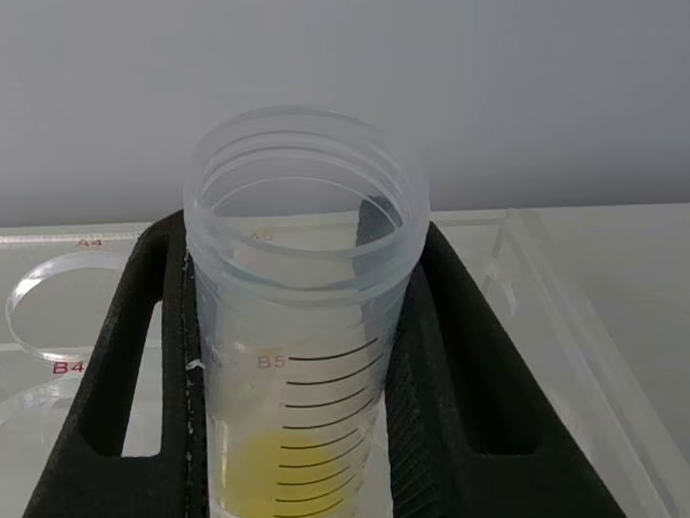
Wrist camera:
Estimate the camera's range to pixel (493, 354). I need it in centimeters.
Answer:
Estimated at 10.0 cm.
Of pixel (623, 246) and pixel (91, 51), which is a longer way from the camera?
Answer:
I'd go with pixel (623, 246).
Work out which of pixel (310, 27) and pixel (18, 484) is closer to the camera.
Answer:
Pixel (18, 484) is nearer the lens.
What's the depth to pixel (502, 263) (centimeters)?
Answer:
I'd estimate 27.6 cm.
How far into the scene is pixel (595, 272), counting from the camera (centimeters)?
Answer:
It's about 27.6 cm away.
